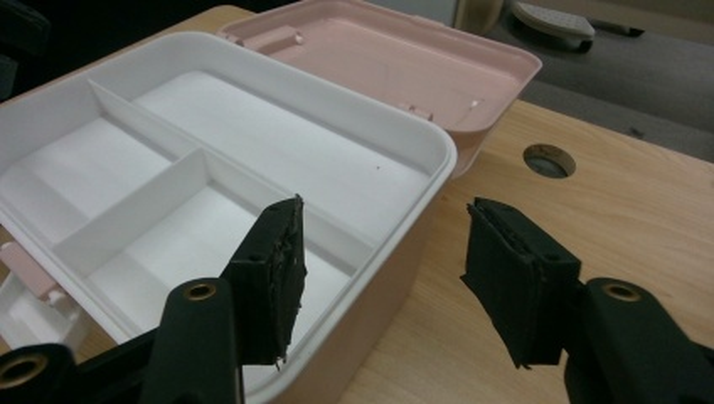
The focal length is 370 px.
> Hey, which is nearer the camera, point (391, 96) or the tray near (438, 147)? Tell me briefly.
Should be the tray near (438, 147).
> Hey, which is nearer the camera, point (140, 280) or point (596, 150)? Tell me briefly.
Should be point (140, 280).
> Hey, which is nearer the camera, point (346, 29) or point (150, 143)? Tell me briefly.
Should be point (150, 143).
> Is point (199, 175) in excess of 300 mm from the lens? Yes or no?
no
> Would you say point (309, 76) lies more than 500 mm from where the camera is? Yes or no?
no
